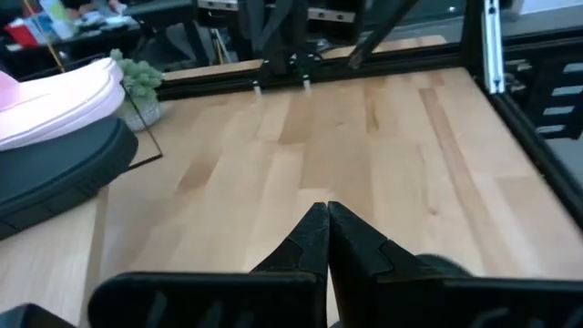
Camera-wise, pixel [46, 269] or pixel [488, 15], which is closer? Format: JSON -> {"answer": "pixel [46, 269]"}
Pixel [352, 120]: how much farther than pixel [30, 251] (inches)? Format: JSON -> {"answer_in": 12.1}
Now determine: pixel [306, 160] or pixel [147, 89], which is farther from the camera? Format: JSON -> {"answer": "pixel [147, 89]"}
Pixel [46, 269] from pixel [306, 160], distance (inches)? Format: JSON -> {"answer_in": 12.5}
